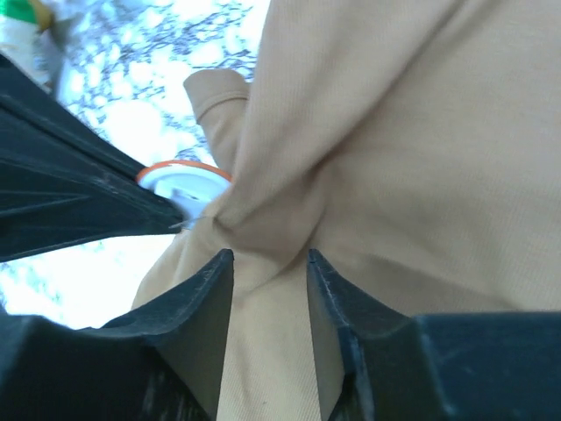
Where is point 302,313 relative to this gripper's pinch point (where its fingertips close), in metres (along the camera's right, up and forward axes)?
(0.017, -0.037, 0.044)

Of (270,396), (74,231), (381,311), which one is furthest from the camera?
(270,396)

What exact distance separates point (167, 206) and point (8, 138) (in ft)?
0.18

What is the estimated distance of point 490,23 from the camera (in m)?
0.14

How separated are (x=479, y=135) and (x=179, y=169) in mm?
122

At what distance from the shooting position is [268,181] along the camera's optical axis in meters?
0.14

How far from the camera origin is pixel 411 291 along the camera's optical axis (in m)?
0.16

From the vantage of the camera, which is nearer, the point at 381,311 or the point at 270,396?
the point at 381,311

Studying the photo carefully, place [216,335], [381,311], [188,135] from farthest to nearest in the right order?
[188,135] > [216,335] > [381,311]

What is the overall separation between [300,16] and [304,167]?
5.8 centimetres

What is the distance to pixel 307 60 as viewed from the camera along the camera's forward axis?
0.432ft

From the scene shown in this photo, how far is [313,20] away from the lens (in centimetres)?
13.1

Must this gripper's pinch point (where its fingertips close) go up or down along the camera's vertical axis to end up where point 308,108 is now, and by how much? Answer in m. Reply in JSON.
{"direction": "up", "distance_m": 0.061}

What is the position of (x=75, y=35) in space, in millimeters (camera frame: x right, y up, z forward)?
(-239, 204, 391)

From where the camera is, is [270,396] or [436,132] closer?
[436,132]

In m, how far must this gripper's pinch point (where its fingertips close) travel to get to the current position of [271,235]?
0.02

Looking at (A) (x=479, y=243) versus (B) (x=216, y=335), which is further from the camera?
(A) (x=479, y=243)

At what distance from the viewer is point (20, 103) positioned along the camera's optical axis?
0.10 metres

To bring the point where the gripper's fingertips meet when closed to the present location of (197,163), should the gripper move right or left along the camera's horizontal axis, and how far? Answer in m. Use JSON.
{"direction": "left", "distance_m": 0.025}

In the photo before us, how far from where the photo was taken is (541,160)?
130 millimetres

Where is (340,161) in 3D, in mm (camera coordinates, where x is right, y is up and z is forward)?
(30, 26, 178)

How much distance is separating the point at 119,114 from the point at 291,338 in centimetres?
26.6

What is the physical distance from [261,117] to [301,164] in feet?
0.08

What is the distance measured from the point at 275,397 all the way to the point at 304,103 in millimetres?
169

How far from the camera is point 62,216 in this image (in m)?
0.13

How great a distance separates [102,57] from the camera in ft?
1.15

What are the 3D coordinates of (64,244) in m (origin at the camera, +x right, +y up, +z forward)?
(-0.086, -0.012, 0.133)
